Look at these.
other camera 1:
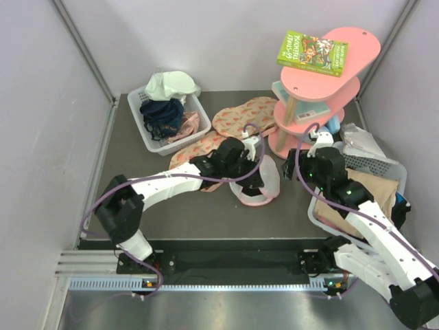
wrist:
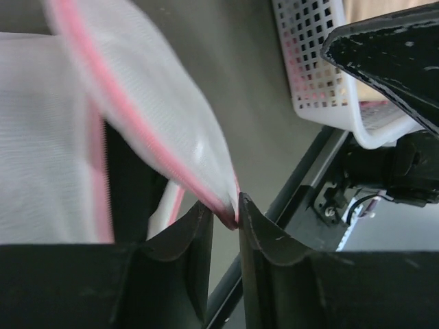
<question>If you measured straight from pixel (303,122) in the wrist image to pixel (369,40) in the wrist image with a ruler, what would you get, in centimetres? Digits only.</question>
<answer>27.5</answer>
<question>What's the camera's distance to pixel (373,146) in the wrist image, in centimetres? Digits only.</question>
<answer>26.6</answer>
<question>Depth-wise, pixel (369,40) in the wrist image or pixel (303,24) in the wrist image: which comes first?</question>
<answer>pixel (369,40) in the wrist image</answer>
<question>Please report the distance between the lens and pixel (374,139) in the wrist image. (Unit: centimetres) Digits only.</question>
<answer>26.7</answer>
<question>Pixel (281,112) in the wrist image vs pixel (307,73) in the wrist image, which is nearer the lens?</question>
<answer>pixel (307,73) in the wrist image</answer>
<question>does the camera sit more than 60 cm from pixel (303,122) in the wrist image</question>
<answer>no</answer>
